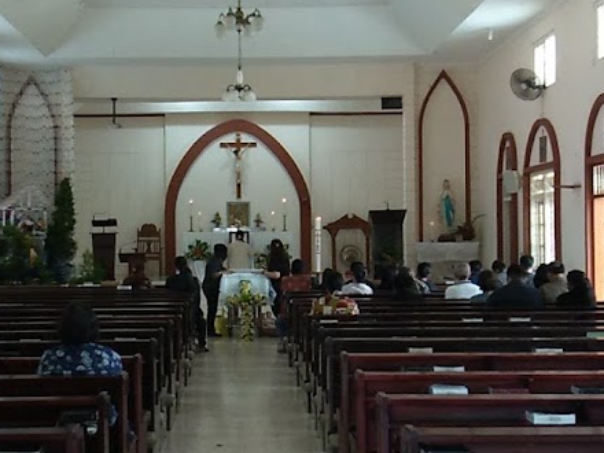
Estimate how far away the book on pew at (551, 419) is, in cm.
350.3
